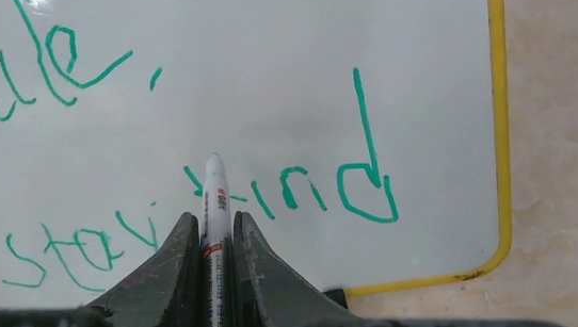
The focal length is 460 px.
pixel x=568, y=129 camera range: 33.6 centimeters
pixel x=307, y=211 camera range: 25.6 centimeters
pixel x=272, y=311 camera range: 7.7 centimeters
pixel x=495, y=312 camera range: 29.7 centimeters
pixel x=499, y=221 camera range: 25.7 centimeters
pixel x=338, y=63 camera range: 21.7 centimeters
